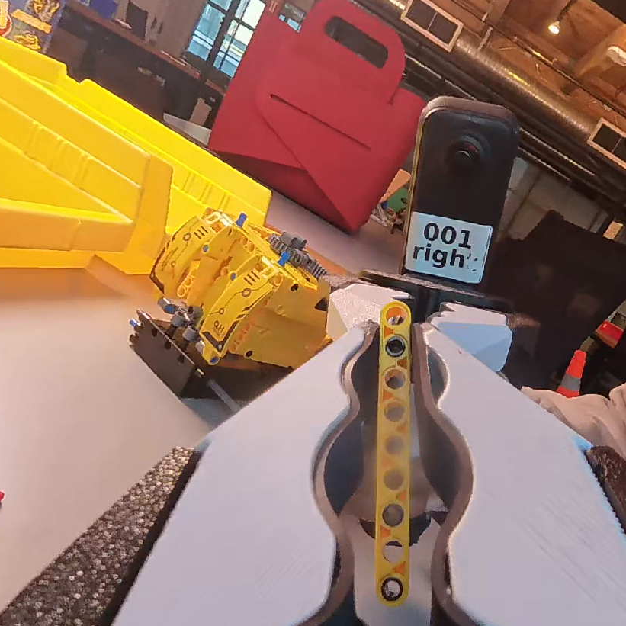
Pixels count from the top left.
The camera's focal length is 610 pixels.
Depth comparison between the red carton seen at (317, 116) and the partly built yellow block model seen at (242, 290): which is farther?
the red carton
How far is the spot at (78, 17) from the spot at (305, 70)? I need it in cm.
269.2 cm
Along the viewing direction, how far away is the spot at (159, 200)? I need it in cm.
53.0 cm
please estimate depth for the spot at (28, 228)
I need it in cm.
42.5 cm
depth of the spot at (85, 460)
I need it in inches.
11.7 in
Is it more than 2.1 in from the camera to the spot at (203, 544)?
yes
